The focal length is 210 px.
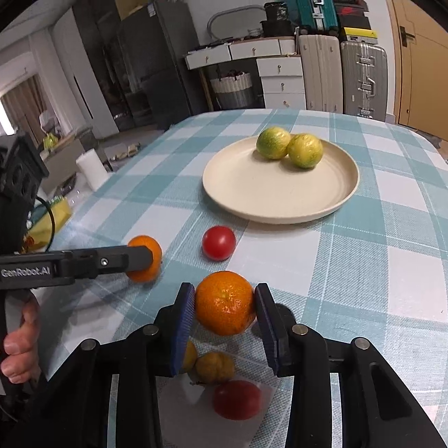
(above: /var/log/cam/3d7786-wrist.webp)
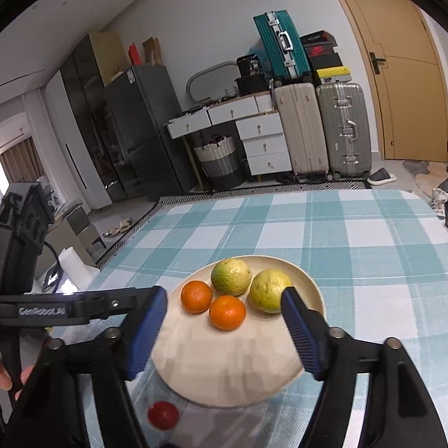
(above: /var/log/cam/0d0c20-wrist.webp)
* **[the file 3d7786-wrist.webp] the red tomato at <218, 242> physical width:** 3 cm.
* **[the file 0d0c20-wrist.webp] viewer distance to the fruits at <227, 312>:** 22 cm.
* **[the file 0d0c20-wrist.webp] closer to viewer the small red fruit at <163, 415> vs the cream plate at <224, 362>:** The small red fruit.
